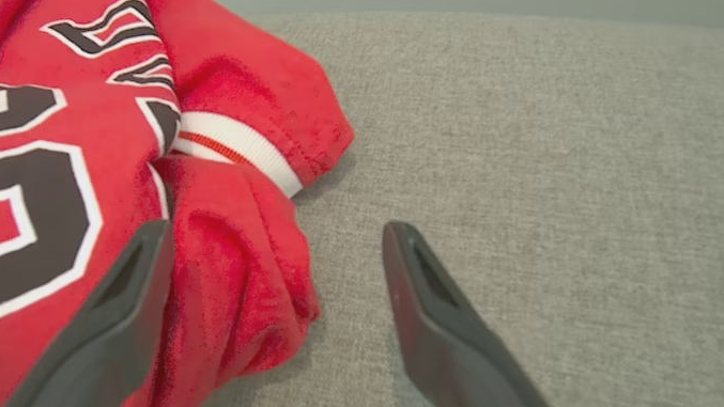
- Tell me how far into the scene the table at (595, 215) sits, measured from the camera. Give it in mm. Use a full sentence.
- In this image, the depth of the table at (595, 215) is roughly 170 millimeters.
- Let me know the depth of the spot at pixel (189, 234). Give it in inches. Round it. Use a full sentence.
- The distance from the camera to the spot at pixel (189, 234) is 4 inches.
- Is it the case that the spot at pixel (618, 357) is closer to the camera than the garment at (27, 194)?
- nope
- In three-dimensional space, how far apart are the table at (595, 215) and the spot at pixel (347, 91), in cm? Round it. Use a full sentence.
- The table at (595, 215) and the spot at pixel (347, 91) are 10 centimeters apart.
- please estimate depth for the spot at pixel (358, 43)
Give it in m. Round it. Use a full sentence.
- In this image, the depth of the spot at pixel (358, 43) is roughly 0.24 meters.
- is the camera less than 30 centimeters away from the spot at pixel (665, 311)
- yep
